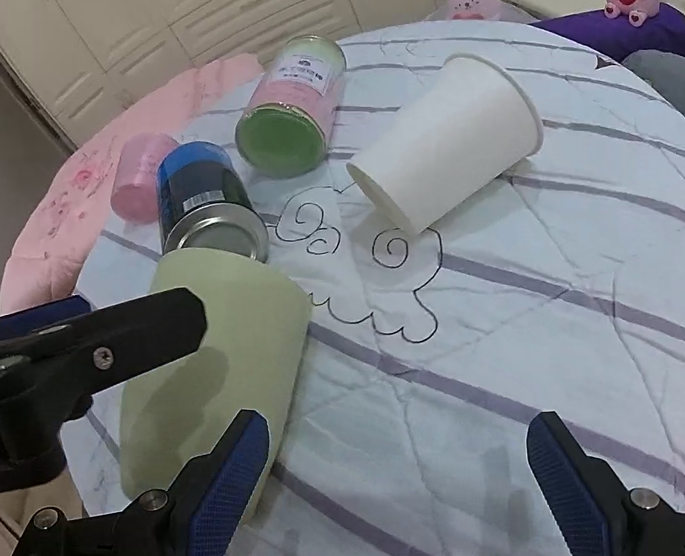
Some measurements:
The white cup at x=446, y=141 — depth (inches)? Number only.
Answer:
7.1
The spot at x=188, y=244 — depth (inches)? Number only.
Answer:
8.5
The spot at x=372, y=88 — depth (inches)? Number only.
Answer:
13.2
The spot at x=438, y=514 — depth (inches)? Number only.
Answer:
5.1
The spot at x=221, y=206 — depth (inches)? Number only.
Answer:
8.6
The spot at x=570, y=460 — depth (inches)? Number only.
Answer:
3.0
